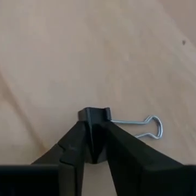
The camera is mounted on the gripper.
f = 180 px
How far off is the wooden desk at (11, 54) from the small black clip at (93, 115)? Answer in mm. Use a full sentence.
Measured point to point, the small black clip at (93, 115) and the wooden desk at (11, 54) are 57 mm apart.
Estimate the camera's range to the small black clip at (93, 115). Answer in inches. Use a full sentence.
The camera sees the small black clip at (93, 115) at a depth of 3.8 in.
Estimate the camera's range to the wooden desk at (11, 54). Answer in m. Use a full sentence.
The distance from the camera to the wooden desk at (11, 54) is 0.093 m.
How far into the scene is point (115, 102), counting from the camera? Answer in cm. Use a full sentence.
In camera coordinates, point (115, 102) has a depth of 10.2 cm.
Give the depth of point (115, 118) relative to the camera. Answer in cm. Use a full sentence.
Along the camera's viewing axis, point (115, 118) is 10.0 cm out.
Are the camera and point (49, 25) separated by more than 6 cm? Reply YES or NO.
YES
